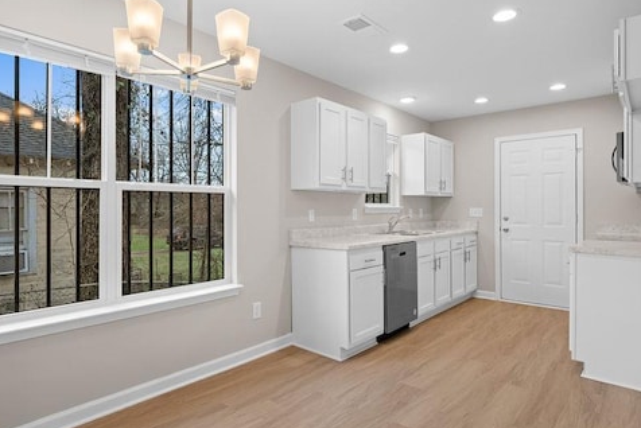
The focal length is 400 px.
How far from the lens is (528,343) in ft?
12.3

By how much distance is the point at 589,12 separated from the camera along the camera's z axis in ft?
9.46

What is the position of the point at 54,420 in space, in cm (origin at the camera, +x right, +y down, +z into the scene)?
(-149, 116, 215)

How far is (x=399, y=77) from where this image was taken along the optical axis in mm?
4151

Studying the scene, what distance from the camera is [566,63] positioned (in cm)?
382

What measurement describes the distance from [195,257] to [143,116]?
1.11 meters

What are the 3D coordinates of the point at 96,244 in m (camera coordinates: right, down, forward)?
(-1.44, 0.19, 2.51)

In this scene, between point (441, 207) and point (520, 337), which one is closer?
point (520, 337)

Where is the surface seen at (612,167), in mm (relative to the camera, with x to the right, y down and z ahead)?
(3335, -527, 4832)

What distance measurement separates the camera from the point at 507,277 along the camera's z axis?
5.46 meters

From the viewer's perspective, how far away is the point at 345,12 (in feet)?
9.24

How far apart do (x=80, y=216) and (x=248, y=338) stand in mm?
1599

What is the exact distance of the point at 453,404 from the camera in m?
2.57

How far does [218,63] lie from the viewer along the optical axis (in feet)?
5.44

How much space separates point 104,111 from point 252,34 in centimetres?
125

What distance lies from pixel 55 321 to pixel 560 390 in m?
3.23

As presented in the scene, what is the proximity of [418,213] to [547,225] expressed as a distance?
1579mm

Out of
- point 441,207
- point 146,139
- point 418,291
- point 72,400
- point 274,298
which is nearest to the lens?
point 72,400

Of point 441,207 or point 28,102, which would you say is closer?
point 28,102

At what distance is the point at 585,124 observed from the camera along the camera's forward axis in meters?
4.97

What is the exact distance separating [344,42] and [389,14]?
0.52m

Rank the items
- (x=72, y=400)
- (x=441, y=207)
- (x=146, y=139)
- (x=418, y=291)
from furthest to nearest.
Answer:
(x=441, y=207)
(x=418, y=291)
(x=146, y=139)
(x=72, y=400)

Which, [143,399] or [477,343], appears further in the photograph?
[477,343]
